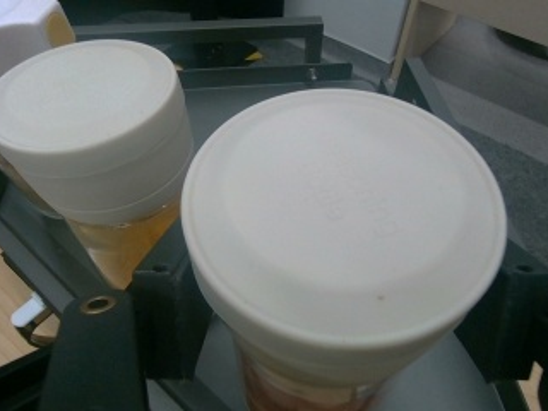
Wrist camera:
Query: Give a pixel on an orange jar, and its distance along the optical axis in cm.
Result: column 89, row 129, 9.8 cm
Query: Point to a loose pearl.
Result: I can't find the loose pearl in this picture.
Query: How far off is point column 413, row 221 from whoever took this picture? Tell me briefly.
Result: From the lens, point column 413, row 221 is about 6.1 cm away.
